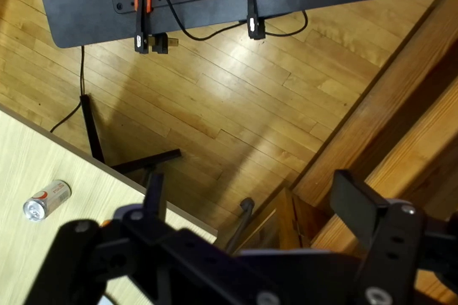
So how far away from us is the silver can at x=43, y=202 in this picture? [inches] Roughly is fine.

26 in

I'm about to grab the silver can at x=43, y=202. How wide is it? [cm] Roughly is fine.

5 cm

